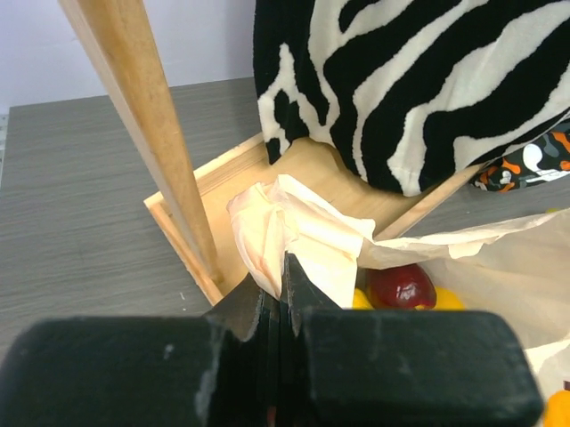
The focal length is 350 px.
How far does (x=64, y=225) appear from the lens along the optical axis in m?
0.487

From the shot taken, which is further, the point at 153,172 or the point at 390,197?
the point at 390,197

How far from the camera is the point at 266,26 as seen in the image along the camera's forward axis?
0.332m

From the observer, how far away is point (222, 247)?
0.483m

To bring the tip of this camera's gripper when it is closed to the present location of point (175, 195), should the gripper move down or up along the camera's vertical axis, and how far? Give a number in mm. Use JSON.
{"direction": "up", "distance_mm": 30}

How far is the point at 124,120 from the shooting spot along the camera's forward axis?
0.154 meters

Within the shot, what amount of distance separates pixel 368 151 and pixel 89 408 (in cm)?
47.0

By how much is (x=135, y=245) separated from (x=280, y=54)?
1.034ft

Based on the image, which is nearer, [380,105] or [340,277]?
[340,277]

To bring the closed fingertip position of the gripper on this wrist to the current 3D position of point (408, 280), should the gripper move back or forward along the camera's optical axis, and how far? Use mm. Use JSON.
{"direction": "forward", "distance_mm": 212}

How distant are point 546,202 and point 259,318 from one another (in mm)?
635

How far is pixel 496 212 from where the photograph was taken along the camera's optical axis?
0.538 meters

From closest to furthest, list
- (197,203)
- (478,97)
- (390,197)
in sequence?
(197,203)
(478,97)
(390,197)

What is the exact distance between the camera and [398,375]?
0.100 ft

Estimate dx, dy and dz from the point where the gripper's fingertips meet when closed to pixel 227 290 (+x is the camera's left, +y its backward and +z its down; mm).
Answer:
(73, -310, 80)

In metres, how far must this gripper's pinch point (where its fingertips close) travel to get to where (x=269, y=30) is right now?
0.270

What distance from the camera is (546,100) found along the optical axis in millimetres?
339

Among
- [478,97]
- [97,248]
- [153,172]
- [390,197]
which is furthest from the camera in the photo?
[390,197]

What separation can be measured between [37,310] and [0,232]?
0.433 ft

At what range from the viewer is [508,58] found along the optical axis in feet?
1.078

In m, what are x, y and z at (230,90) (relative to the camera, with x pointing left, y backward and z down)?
(0.097, -0.606, -0.218)

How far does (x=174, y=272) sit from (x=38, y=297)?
0.563 ft

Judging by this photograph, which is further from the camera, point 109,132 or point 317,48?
point 109,132

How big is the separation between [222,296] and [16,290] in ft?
0.899

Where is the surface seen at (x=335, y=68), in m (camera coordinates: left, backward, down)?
(-0.057, -0.401, -0.170)

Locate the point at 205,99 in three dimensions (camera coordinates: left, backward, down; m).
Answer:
(0.137, -0.595, -0.199)

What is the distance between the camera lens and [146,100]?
128 mm
